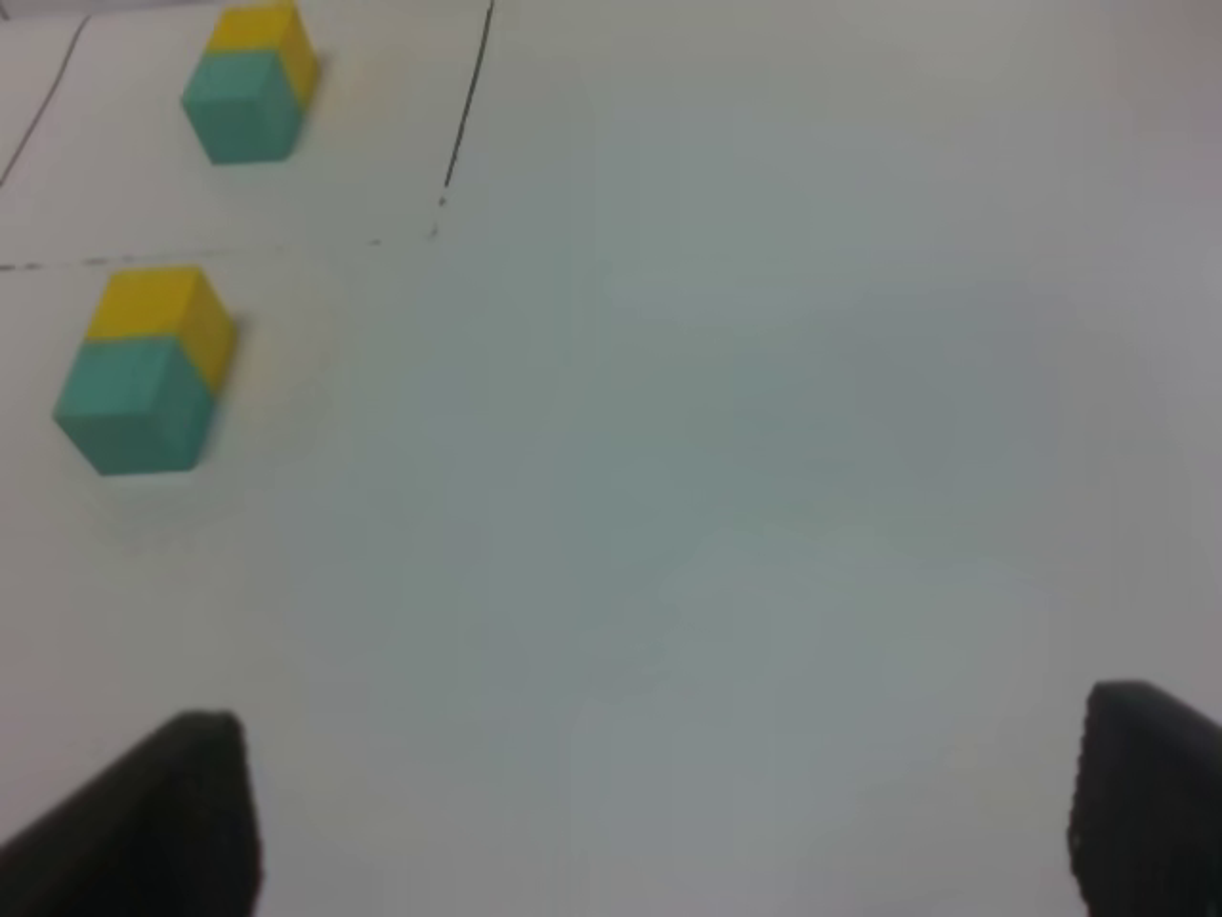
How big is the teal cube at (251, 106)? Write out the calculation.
Physical span ~ 5.7 cm
Edge pixels: (186, 109), (299, 104)
Apparent span = sqrt((299 - 186)**2 + (109 - 104)**2) = 113 px
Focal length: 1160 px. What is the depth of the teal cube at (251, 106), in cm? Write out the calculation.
Depth = focal length * physical span / apparent span = 1160 * 5.7 / 113 = 58.5 cm
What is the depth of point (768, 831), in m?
0.35
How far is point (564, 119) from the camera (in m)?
0.58
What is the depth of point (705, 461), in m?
0.44
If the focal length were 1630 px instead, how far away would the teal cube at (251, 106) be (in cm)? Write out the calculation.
Depth = focal length * physical span / apparent span = 1630 * 5.7 / 113 = 82.2 cm
